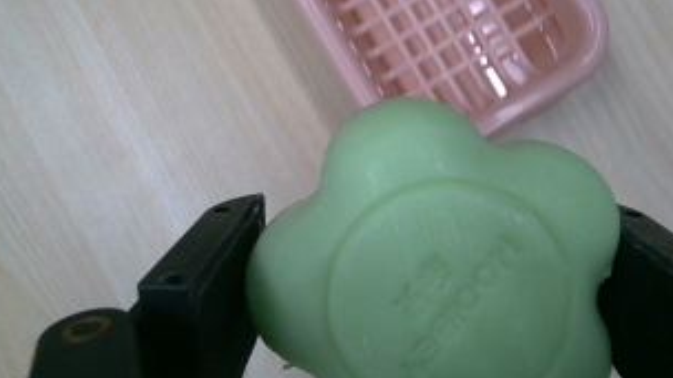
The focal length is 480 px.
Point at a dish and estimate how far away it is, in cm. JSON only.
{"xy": [435, 7], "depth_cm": 17.2}
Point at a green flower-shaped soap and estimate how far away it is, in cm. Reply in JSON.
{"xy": [435, 286], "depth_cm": 7.0}
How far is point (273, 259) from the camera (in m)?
0.08
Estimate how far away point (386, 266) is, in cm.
7.0
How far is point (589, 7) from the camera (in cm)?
15.5
